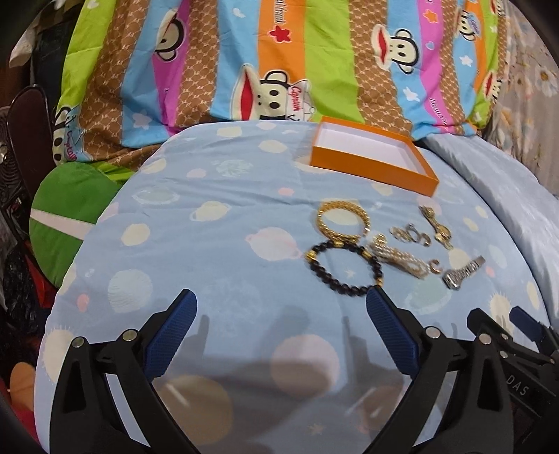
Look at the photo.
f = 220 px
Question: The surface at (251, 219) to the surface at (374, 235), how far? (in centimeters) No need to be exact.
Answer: 13 cm

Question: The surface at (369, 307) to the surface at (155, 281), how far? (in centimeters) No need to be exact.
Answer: 16 cm

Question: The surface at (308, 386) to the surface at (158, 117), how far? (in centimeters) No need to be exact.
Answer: 67 cm

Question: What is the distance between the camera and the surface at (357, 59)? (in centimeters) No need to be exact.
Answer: 46 cm

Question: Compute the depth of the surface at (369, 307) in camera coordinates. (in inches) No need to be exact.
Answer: 4 in

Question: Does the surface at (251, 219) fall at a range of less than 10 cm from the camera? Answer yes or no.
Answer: No

